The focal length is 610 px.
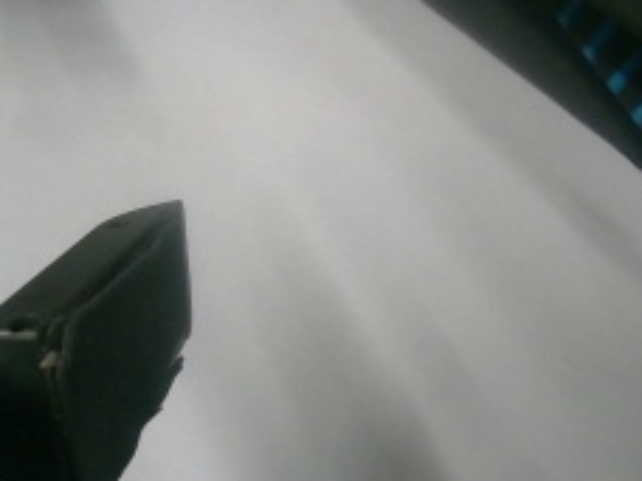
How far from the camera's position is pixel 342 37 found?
0.676 ft

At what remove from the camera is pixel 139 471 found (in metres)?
0.149

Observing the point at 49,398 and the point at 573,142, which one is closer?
the point at 49,398

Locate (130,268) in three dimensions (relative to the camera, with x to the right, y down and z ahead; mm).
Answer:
(-23, 3, 78)

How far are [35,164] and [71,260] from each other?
0.134 metres

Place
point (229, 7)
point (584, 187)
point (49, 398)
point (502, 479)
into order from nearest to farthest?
point (49, 398) → point (502, 479) → point (584, 187) → point (229, 7)

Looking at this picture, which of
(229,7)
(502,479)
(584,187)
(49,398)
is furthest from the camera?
(229,7)

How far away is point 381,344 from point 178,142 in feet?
0.297

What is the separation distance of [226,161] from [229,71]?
37mm

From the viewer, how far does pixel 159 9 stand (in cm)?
22.4

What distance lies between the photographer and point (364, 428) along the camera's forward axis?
0.477 ft

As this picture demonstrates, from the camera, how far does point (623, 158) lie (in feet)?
0.555

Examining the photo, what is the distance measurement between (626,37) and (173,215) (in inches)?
5.08

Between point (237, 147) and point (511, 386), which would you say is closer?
point (511, 386)

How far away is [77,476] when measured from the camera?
6.9 centimetres

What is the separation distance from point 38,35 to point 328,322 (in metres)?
0.155

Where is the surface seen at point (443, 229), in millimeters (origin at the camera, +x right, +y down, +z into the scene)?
(34, -3, 167)

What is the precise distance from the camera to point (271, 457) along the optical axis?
0.146m

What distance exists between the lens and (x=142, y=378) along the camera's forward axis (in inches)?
3.23

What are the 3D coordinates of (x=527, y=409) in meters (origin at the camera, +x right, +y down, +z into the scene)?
(0.049, 0.039, 0.141)

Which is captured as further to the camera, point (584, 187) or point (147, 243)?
point (584, 187)

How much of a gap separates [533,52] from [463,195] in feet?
0.197

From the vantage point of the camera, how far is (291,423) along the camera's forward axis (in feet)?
0.487
